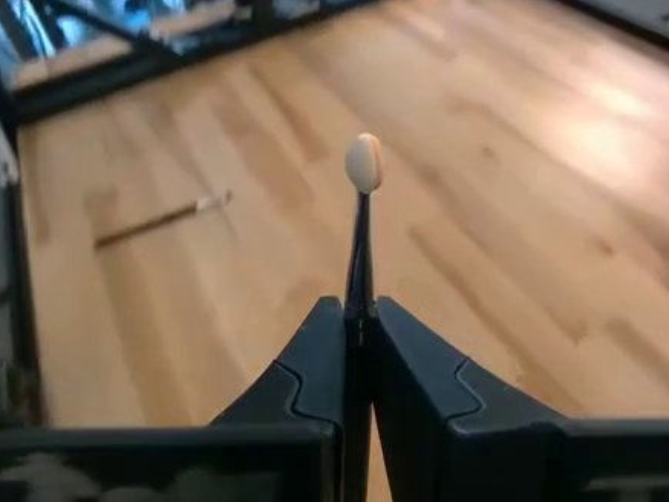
the depth at pixel 582,384, in cm?

34.2

Range to pixel 221,63, in cm?

66.9

Tell me how far it is between pixel 227,100 and pixel 279,155. In cm, please.

13.7

Find the depth of pixel 279,155. In cm, please.

53.0

From where the camera stands, is pixel 414,495 or pixel 640,398 closer?

pixel 414,495

Given pixel 227,100 and pixel 574,175, return the one farther from the camera.

pixel 227,100

How long would a straight line from pixel 574,175 to pixel 582,384 be, in cm?

21.1

Report the point-to-point distance between pixel 414,495 and pixel 221,63. In cm, please.

68.1

